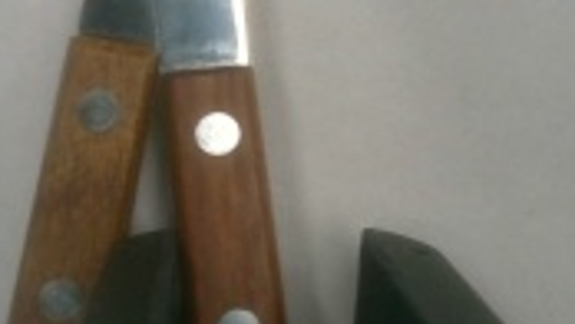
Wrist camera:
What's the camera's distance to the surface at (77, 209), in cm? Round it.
I'd say 10 centimeters.
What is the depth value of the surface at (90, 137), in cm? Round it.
10 centimeters or so.
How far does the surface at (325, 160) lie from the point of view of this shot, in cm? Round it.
Estimated at 12 centimeters.
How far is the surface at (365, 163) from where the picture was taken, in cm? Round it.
Estimated at 12 centimeters.
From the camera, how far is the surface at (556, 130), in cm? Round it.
It's 12 centimeters away.
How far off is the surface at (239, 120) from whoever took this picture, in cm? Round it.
The camera is 11 centimeters from the surface at (239, 120).
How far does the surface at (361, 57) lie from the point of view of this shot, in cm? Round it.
12 centimeters from the camera.
